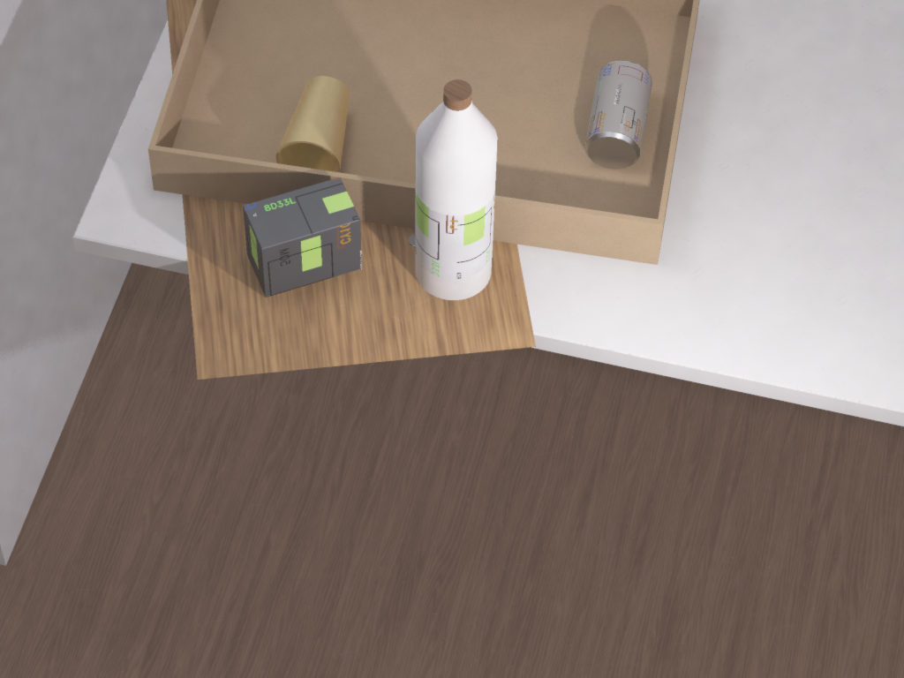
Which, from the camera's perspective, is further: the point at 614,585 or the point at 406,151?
the point at 614,585

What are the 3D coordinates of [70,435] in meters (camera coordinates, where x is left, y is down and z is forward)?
(0.576, 0.146, 3.618)

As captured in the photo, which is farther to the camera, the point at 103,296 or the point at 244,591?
the point at 103,296

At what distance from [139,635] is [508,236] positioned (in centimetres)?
98.0

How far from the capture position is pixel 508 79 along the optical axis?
2940 millimetres

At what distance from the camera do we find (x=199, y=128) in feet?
9.472

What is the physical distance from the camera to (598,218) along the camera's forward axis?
2730 mm

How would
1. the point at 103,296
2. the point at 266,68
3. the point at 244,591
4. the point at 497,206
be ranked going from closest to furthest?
the point at 497,206, the point at 266,68, the point at 244,591, the point at 103,296

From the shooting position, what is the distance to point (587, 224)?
9.000 feet

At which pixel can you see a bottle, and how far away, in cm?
(455, 196), 259.3 cm

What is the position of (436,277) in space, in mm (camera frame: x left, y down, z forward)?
(18, -69, 2719)

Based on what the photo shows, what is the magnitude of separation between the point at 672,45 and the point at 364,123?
401mm

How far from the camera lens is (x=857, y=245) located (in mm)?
2801

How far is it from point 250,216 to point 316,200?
0.254 ft

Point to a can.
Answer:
[618,115]

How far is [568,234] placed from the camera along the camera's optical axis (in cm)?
276.3

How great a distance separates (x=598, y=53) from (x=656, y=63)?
7.2 cm

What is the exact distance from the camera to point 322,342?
2709mm

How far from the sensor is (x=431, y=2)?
301.3 cm
